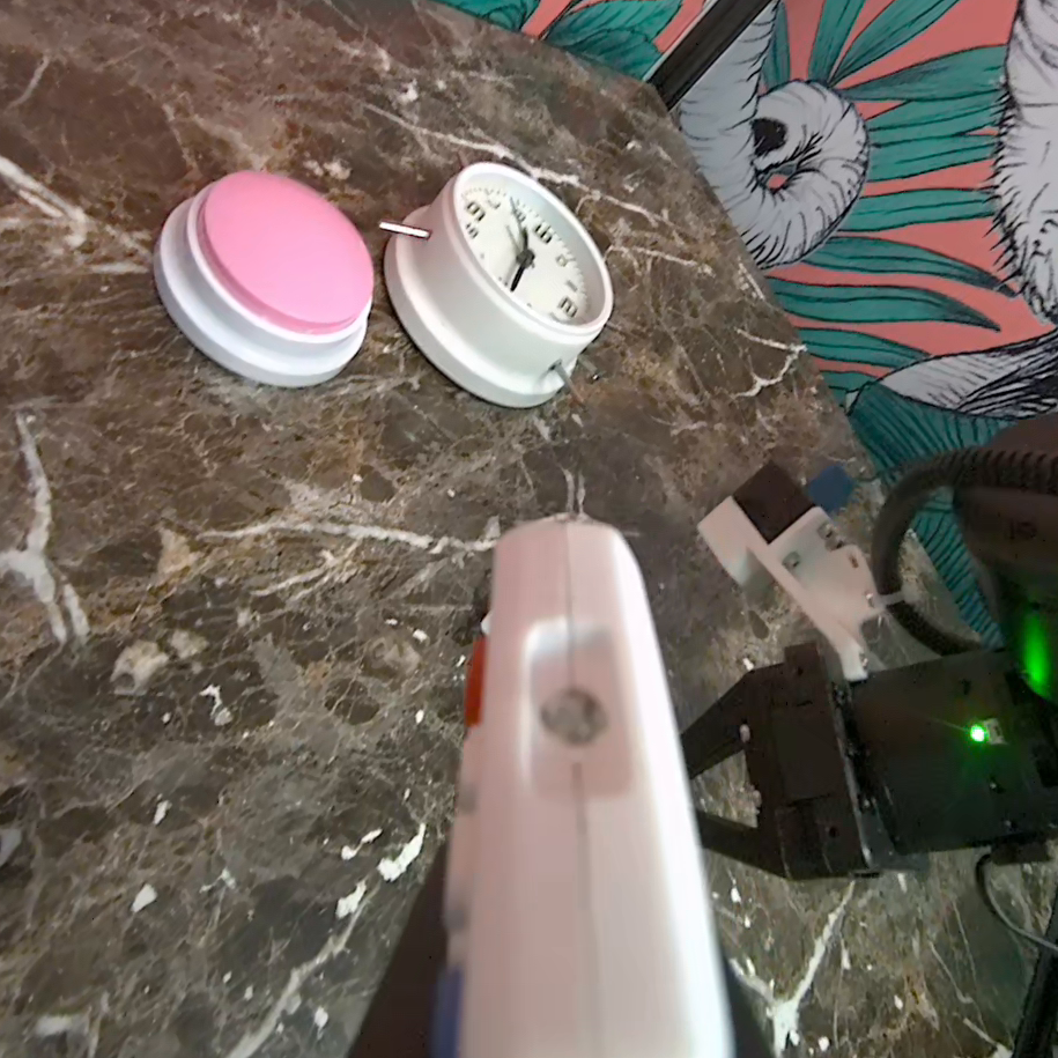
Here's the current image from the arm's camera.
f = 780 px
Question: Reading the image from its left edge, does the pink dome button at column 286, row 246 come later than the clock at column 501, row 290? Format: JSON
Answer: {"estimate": "no"}

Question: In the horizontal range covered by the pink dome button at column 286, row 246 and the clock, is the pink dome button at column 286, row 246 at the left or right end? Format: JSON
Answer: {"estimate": "left"}

